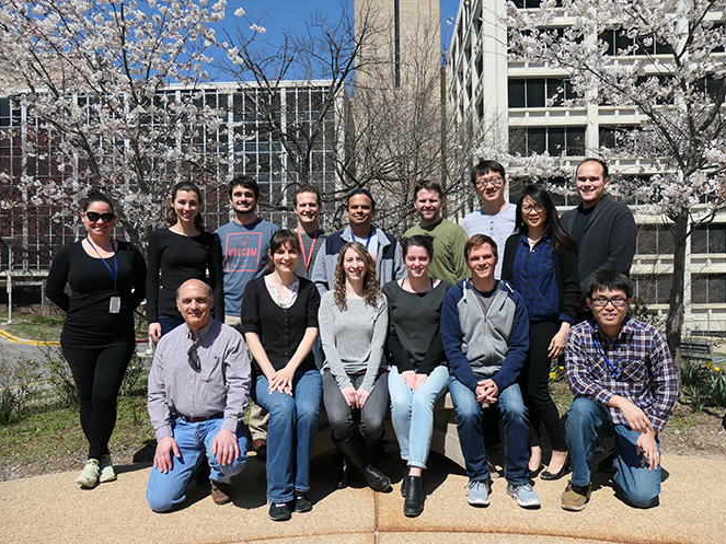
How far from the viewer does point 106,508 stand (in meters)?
3.38

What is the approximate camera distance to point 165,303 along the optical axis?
156 inches

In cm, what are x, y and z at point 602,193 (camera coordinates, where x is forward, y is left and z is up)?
(403, -195, 64)

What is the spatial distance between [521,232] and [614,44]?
2472 centimetres

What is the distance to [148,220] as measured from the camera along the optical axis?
766cm

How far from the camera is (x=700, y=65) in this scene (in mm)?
6075

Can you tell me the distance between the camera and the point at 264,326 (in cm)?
373

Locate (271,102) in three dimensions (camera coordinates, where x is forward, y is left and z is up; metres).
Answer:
(10.16, 1.86, 3.44)

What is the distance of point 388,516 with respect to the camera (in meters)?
3.16

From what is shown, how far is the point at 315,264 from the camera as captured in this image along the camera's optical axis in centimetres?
424

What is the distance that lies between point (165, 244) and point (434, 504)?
2773mm

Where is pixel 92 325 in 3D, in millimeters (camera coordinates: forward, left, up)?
(3838, 2064, -410)

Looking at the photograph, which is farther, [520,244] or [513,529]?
[520,244]

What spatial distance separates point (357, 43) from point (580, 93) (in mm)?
4554

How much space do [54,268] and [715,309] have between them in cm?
3423

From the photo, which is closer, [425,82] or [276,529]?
[276,529]

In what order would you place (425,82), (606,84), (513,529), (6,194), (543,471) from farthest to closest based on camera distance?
(6,194)
(425,82)
(606,84)
(543,471)
(513,529)

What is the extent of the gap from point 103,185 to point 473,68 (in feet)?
88.5

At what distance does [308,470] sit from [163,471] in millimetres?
944

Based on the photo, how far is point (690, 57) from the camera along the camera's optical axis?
5.99 m

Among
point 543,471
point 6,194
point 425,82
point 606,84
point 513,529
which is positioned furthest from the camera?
point 6,194

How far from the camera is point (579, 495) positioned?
127 inches

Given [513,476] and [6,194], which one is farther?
[6,194]
